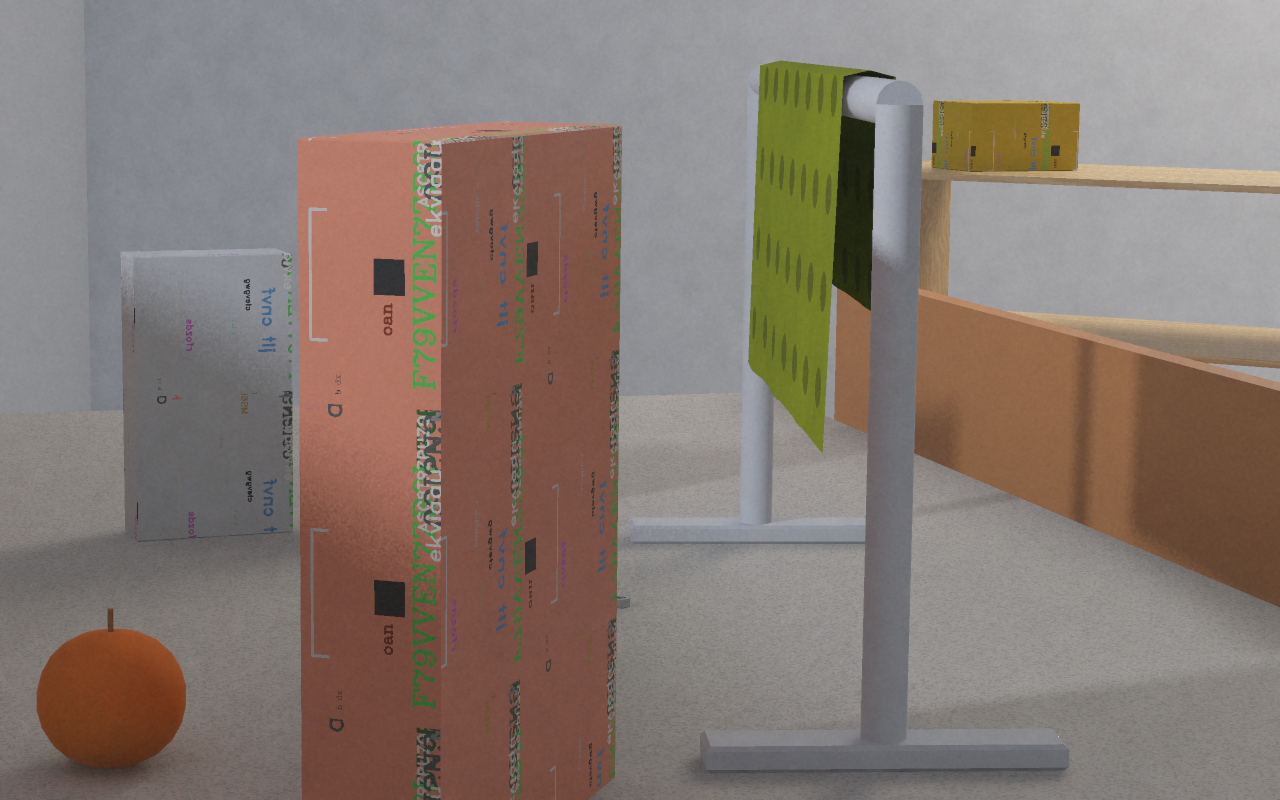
Input: Estimate how far the box near (x=207, y=393) lies from point (x=551, y=533) in the physical scene. Report lengths in centimeters.
Output: 65 centimeters
Input: Estimate how far point (x=759, y=183) lies from point (x=118, y=641) in the physical scene. Report lengths in centimeters.
Output: 54 centimeters
Input: Estimate how far point (x=364, y=599) lies from point (x=268, y=3) in the physical scene. Report lengths in centimeters.
Output: 429 centimeters
Input: Estimate how far point (x=256, y=398) lies from point (x=872, y=669) in the physical scene. Report lengths in centimeters.
Output: 62 centimeters
Input: Depth to the box near (x=207, y=393), please. Report lengths in centimeters.
Output: 164 centimeters
Input: Depth estimate for point (x=551, y=533), please. Report lengths in centimeters.
Output: 104 centimeters
